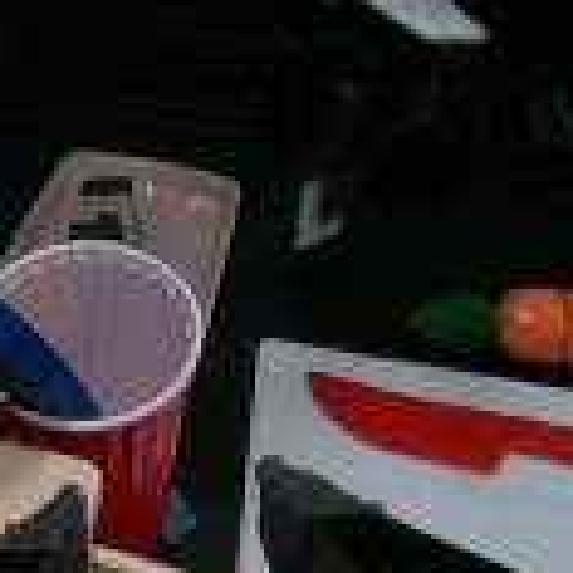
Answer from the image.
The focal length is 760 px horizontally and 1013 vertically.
Prompt: Quick check: how far is point 448,531 from the small orange carrot toy at pixel 560,325?
Response: 0.138 m

